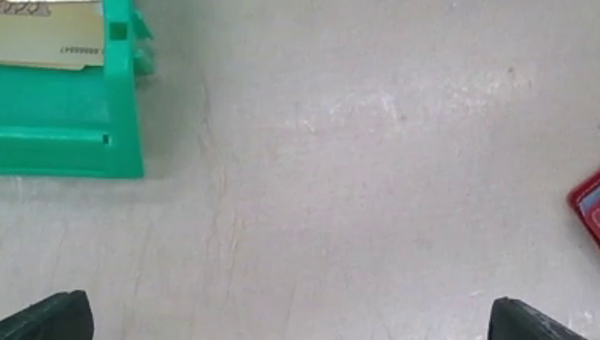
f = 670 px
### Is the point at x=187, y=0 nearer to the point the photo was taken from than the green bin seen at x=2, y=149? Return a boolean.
false

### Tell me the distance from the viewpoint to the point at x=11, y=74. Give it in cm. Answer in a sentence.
The point at x=11, y=74 sits 33.0 centimeters from the camera.

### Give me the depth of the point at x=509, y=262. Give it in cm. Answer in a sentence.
Relative to the camera, the point at x=509, y=262 sits at a depth of 34.6 centimeters.

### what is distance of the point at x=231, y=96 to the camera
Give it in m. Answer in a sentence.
The point at x=231, y=96 is at a depth of 0.338 meters.

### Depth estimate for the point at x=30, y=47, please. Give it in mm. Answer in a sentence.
In this image, the depth of the point at x=30, y=47 is roughly 326 millimeters.

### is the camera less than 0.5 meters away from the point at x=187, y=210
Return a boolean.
true

